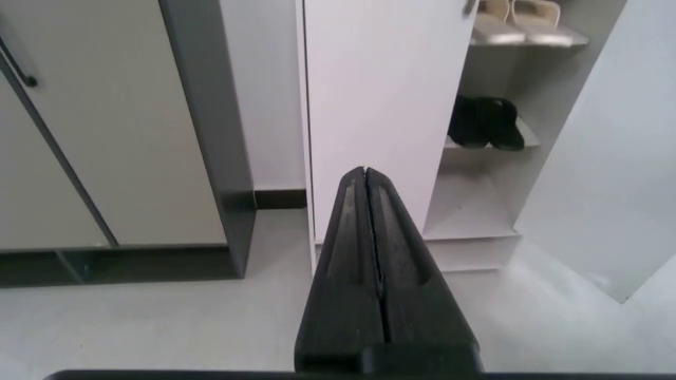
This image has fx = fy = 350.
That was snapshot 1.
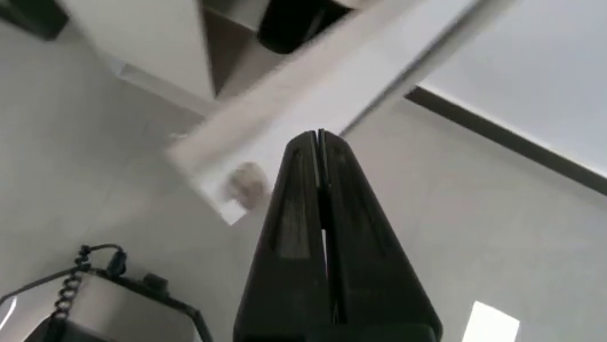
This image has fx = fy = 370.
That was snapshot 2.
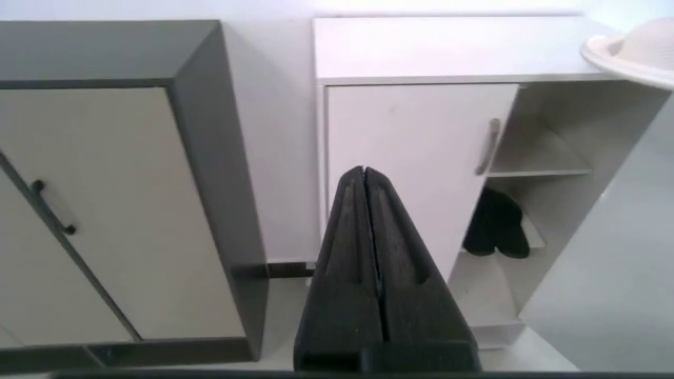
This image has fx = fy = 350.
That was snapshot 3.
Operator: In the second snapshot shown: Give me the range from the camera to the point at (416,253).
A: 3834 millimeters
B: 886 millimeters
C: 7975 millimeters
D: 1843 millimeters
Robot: B
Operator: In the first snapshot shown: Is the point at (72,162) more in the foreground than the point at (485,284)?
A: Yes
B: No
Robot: A
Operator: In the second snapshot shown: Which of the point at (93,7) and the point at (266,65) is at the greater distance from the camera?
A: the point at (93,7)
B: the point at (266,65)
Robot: B
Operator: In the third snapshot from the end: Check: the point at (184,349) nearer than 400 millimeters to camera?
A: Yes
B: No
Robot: B
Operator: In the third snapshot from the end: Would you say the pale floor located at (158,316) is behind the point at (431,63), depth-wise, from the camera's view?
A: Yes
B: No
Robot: A
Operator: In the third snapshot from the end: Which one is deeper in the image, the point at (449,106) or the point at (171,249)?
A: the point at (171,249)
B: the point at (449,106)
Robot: A
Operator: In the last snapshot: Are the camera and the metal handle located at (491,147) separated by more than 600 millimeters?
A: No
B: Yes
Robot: A
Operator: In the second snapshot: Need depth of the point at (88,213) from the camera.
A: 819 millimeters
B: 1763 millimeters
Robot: A
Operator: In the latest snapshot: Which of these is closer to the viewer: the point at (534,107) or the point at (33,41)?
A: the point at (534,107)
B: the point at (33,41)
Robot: B
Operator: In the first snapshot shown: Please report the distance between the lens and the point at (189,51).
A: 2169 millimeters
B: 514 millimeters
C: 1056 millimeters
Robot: B
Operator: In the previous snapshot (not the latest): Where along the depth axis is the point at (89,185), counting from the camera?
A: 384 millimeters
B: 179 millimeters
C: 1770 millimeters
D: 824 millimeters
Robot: D
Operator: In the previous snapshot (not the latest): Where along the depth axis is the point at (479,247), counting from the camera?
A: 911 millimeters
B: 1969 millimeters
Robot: A
